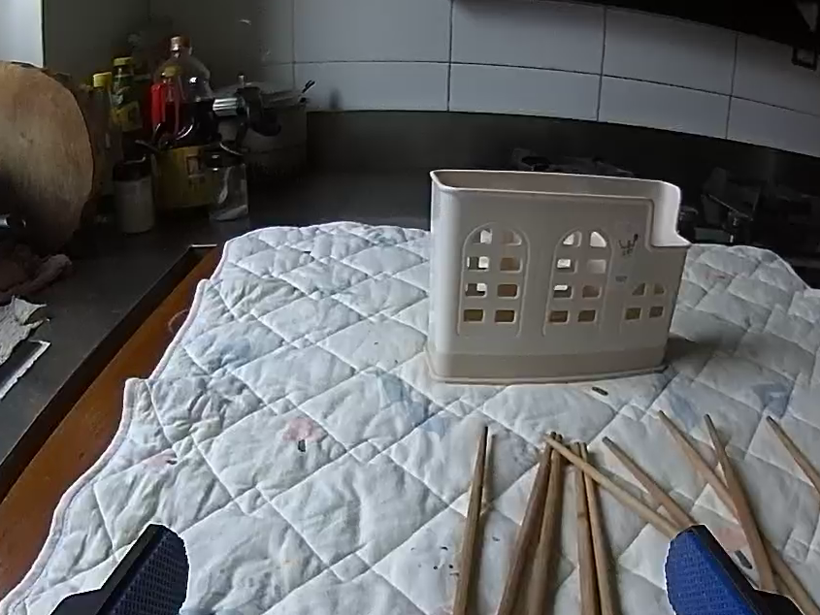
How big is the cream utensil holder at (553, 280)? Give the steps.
Real size ≈ 15.7 cm
Opposite edges: (554, 382), (561, 174)
Apparent size = sqrt((561 - 554)^2 + (382 - 174)^2) = 208 px
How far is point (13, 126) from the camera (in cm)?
61.6
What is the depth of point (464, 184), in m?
0.416
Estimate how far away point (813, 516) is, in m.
0.311
